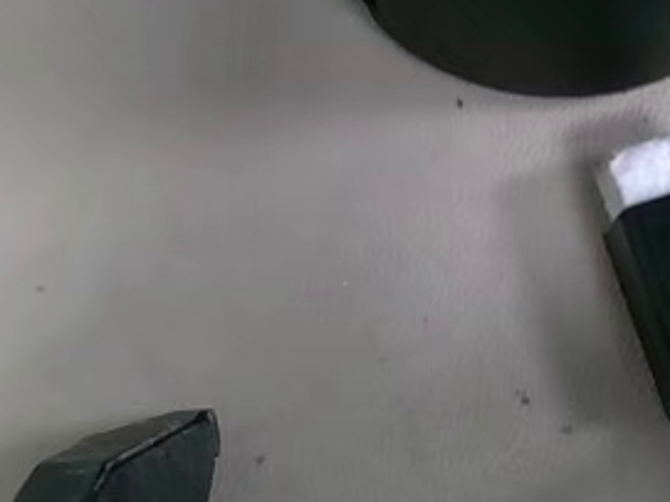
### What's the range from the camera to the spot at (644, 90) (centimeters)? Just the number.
11.7

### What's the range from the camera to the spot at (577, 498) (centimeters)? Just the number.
10.2

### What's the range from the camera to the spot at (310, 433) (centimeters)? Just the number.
10.9

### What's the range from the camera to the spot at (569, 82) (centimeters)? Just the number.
11.3

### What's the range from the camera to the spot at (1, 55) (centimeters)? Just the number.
12.6

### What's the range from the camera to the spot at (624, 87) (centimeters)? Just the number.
11.6

